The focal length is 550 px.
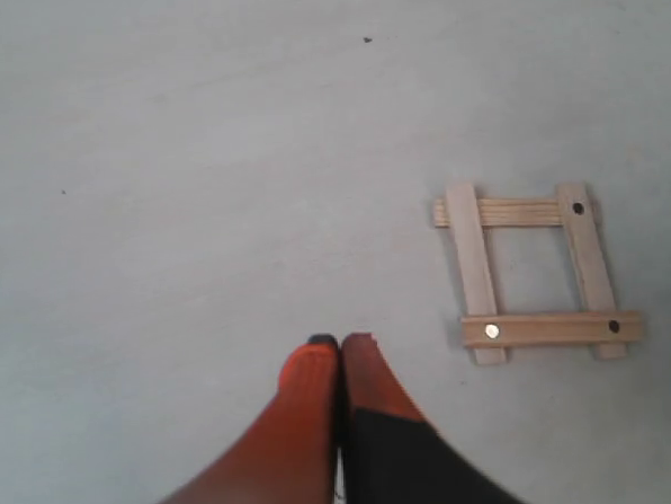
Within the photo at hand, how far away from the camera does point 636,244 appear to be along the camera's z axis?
36.9cm

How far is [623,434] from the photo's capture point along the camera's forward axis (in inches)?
12.90

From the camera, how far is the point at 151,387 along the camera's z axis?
0.301 meters

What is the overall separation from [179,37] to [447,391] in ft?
0.932

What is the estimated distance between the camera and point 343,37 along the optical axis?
38.8cm

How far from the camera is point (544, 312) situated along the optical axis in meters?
0.343

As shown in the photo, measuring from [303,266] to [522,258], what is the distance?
0.140 metres

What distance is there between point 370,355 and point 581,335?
0.877 feet

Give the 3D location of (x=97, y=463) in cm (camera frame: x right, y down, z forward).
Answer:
(-12.0, 10.6, 28.7)

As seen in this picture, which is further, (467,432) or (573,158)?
(573,158)

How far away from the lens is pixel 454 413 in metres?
0.318

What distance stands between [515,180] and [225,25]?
0.736 ft

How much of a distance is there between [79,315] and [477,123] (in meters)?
0.279

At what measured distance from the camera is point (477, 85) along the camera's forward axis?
1.286 ft

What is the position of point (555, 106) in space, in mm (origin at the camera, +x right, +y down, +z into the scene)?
(158, -104, 396)

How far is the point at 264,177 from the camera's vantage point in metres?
0.347

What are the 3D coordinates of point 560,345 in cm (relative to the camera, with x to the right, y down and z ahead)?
(13.5, 5.6, 33.8)

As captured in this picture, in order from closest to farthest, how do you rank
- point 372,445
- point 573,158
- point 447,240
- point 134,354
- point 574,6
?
point 372,445 → point 134,354 → point 447,240 → point 573,158 → point 574,6

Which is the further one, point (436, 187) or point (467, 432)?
point (436, 187)

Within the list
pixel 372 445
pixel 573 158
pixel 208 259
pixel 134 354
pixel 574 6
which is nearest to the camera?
pixel 372 445

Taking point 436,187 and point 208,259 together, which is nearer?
point 208,259

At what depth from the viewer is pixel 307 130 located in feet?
1.185

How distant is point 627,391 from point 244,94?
30.0 cm
